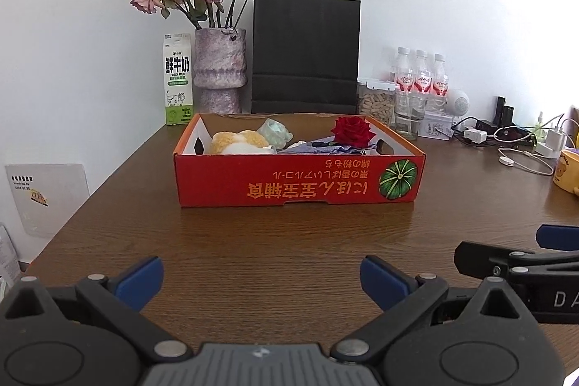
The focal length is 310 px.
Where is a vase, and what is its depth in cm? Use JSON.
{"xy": [219, 65], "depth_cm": 68.6}
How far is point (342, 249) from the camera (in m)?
0.314
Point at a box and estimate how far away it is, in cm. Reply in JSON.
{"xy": [208, 179], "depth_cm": 36.9}
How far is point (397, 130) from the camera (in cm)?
72.2
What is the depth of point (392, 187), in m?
0.393
